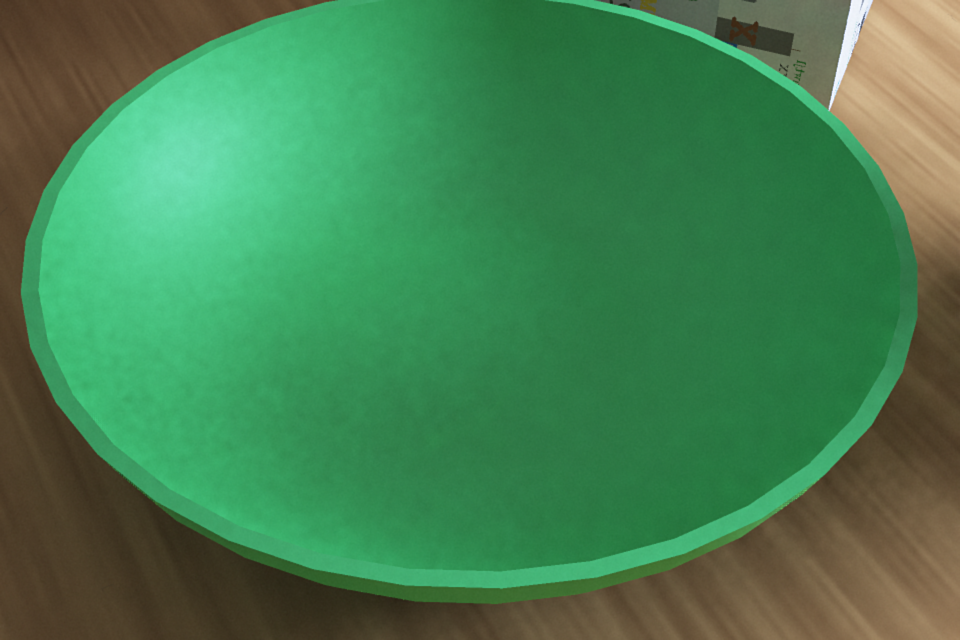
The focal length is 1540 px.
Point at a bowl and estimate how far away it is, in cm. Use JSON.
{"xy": [469, 294], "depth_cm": 31.6}
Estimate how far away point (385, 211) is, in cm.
33.3
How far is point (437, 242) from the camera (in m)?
0.328
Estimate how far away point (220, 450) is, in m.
0.278
